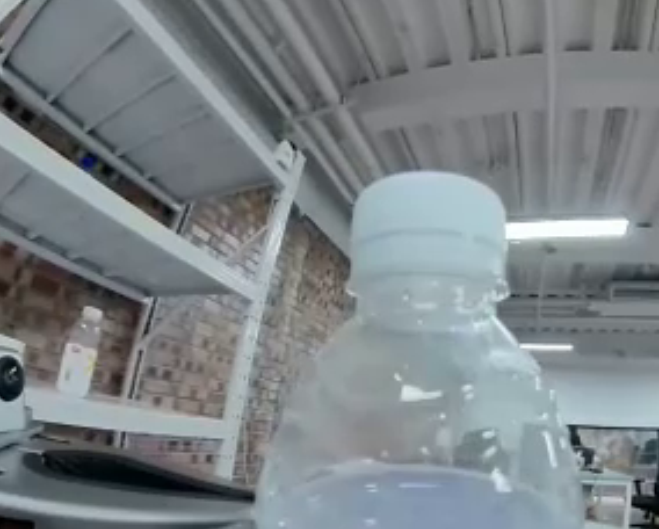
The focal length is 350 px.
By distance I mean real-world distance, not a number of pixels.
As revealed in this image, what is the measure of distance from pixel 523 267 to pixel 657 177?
5.284ft

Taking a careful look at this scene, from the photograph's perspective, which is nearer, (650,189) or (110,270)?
(110,270)

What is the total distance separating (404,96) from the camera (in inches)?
66.89

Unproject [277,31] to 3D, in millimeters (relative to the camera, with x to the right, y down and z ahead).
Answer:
(-291, -1118, 1653)

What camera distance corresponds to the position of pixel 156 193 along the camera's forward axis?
4.511 feet

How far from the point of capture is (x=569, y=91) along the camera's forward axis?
1.32m

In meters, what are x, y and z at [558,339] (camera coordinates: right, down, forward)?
(2.846, 0.869, 3.711)

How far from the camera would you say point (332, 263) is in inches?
97.85

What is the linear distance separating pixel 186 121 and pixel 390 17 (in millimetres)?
1131

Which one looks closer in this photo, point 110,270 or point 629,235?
point 110,270

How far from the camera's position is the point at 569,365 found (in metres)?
3.59

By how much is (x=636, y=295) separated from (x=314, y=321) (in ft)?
9.58

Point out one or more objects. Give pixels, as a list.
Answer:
- clear water bottle (421, 513)

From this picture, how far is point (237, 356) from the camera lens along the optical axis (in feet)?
3.29

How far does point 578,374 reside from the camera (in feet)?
11.46

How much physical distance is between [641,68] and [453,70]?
0.89m

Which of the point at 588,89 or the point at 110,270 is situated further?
the point at 588,89

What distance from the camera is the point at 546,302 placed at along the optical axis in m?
3.39
